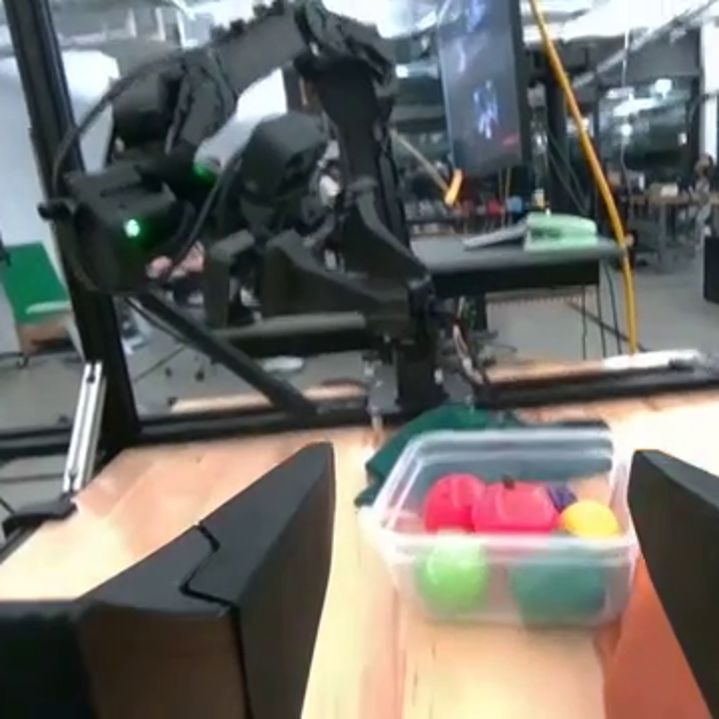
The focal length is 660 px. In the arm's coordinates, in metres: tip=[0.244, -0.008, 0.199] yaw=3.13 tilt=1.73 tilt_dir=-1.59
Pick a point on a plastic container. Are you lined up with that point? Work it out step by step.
Plastic container: at (534, 580)
Where the gripper would land if lowered straight down: below the picture
Offset right in the picture ≈ 0.043 m
Offset up in the picture ≈ 0.240 m
Picture right, in the arm's axes = (cos(yaw), sin(yaw)) = (cos(3.13), sin(3.13)) = (-1.000, 0.012)
Picture up, in the arm's axes = (-sin(yaw), cos(yaw)) = (-0.012, -1.000)
Move = offset right × picture right + offset up × picture up = 0.043 × (-1.000, 0.012) + 0.240 × (-0.012, -1.000) = (-0.046, -0.239) m
New position = tip + move = (0.244, -0.008) + (-0.046, -0.239) = (0.198, -0.247) m
Length of the move = √((-0.046)² + (-0.239)²) = 0.243 m
Lined up (within 0.02 m)? 0.243 ≥ 0.02, so no
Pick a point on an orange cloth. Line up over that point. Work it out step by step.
Orange cloth: at (650, 686)
Where the gripper would land if lowered straight down: below the picture
Offset right in the picture ≈ 0.082 m
Offset up in the picture ≈ 0.160 m
Picture right, in the arm's axes = (cos(yaw), sin(yaw)) = (cos(3.13), sin(3.13)) = (-1.000, 0.012)
Picture up, in the arm's axes = (-sin(yaw), cos(yaw)) = (-0.012, -1.000)
Move = offset right × picture right + offset up × picture up = 0.082 × (-1.000, 0.012) + 0.160 × (-0.012, -1.000) = (-0.084, -0.159) m
New position = tip + move = (0.244, -0.008) + (-0.084, -0.159) = (0.160, -0.167) m
Length of the move = √((-0.084)² + (-0.159)²) = 0.180 m
Already lined up (within 0.02 m)? 0.180 ≥ 0.02, so no
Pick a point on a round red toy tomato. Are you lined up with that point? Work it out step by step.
Round red toy tomato: at (516, 510)
Where the gripper would land if lowered straight down: below the picture
Offset right in the picture ≈ 0.042 m
Offset up in the picture ≈ 0.296 m
Picture right, in the arm's axes = (cos(yaw), sin(yaw)) = (cos(3.13), sin(3.13)) = (-1.000, 0.012)
Picture up, in the arm's axes = (-sin(yaw), cos(yaw)) = (-0.012, -1.000)
Move = offset right × picture right + offset up × picture up = 0.042 × (-1.000, 0.012) + 0.296 × (-0.012, -1.000) = (-0.046, -0.295) m
New position = tip + move = (0.244, -0.008) + (-0.046, -0.295) = (0.198, -0.303) m
Length of the move = √((-0.046)² + (-0.295)²) = 0.299 m
Lined up (within 0.02 m)? 0.299 ≥ 0.02, so no
